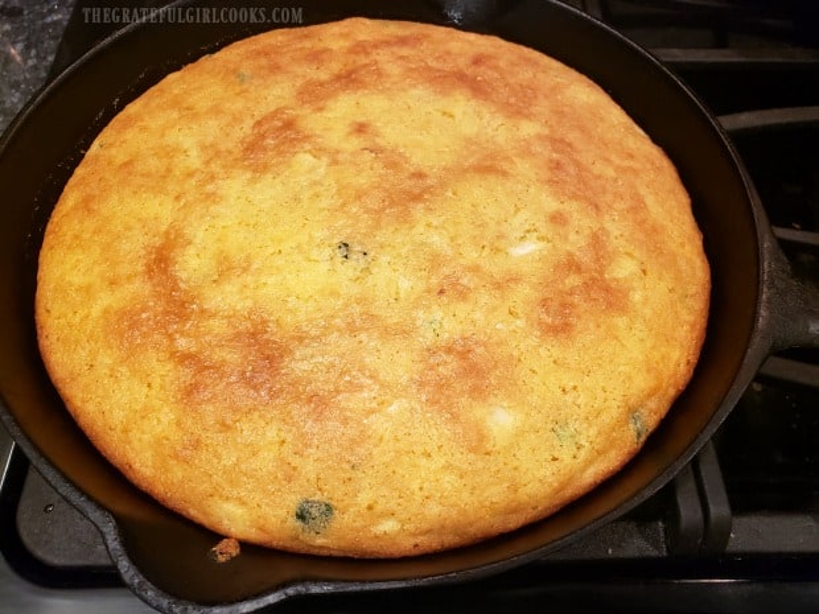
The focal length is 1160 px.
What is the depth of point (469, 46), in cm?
49.4
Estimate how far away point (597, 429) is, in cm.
40.9
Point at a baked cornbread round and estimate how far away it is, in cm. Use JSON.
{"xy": [369, 288], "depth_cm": 41.3}
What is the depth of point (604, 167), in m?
0.456
